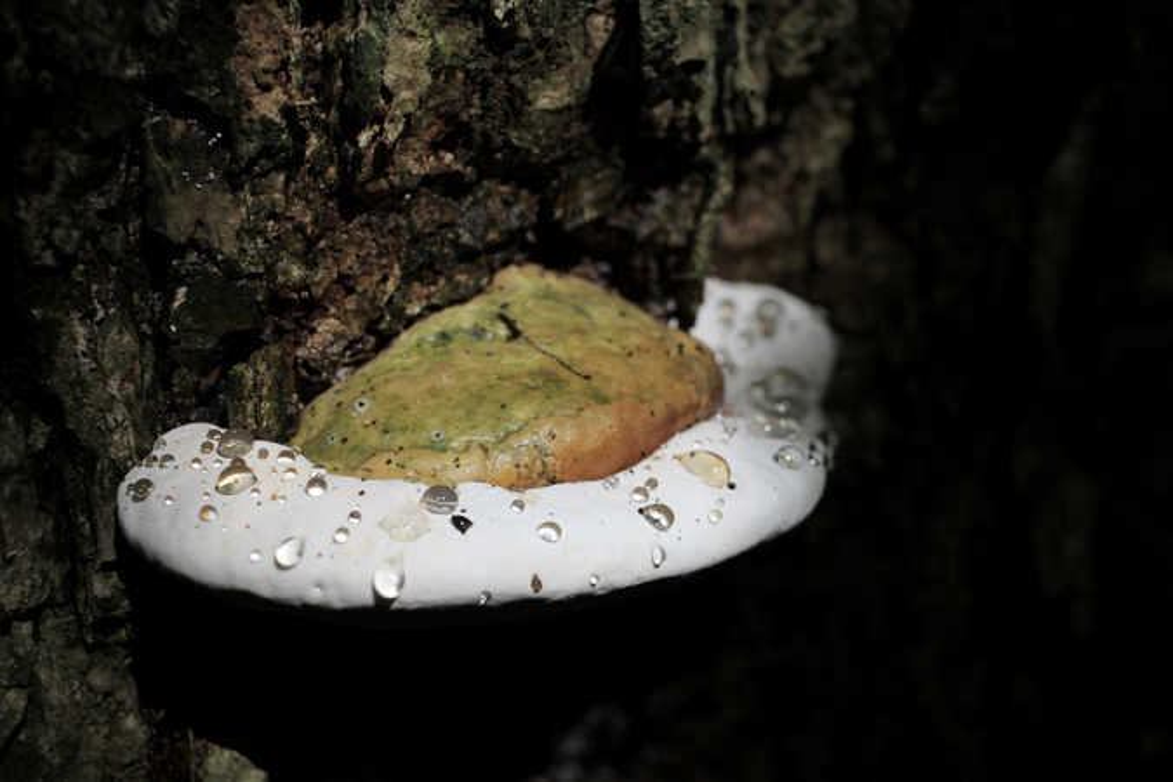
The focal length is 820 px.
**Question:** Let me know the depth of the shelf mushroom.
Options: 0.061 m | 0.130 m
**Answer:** 0.130 m

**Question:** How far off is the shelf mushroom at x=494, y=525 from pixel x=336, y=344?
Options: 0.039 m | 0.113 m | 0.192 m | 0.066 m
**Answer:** 0.066 m

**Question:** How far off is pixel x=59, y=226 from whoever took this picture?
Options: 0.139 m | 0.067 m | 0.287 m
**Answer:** 0.139 m

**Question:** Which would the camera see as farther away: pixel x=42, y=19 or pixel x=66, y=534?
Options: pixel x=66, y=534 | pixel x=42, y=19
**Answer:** pixel x=66, y=534

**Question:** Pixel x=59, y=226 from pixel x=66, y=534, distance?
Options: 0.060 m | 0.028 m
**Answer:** 0.060 m

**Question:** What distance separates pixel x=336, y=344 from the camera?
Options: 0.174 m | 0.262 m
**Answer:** 0.174 m

